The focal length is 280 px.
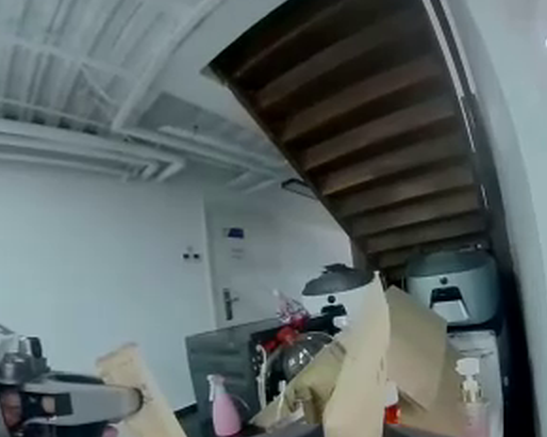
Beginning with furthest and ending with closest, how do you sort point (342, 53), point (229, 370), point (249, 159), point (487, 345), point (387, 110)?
point (249, 159) → point (387, 110) → point (342, 53) → point (229, 370) → point (487, 345)

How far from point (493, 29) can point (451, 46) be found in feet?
4.096

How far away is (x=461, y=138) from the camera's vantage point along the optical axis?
1.635 m

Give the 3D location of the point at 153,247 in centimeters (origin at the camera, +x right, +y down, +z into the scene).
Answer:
(-111.7, 24.1, 269.8)

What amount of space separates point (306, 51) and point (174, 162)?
1.477 meters

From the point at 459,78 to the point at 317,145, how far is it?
118.0cm

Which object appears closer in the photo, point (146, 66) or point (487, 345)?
point (487, 345)

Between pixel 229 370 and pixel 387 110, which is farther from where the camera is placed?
pixel 387 110

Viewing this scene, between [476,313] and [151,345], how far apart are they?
2.549 m

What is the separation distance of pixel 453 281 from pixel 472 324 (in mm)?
255

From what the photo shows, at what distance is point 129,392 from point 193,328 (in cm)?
270.1

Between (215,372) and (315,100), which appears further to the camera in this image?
(315,100)

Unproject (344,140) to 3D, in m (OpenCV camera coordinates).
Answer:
(0.481, -0.571, 2.011)

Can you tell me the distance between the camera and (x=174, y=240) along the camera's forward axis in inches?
112.31

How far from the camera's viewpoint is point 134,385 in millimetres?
241

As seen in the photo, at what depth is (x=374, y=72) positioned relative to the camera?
1639mm

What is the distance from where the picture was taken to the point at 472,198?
6.192ft

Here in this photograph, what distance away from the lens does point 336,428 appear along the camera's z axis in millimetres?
69

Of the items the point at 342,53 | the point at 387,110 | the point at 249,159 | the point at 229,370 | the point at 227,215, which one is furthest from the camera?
the point at 227,215

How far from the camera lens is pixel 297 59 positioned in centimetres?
175.1

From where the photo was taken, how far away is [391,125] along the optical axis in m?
1.776

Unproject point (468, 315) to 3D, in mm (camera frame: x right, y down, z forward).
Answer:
(975, 472, 1151)

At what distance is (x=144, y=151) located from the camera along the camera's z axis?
2.413m
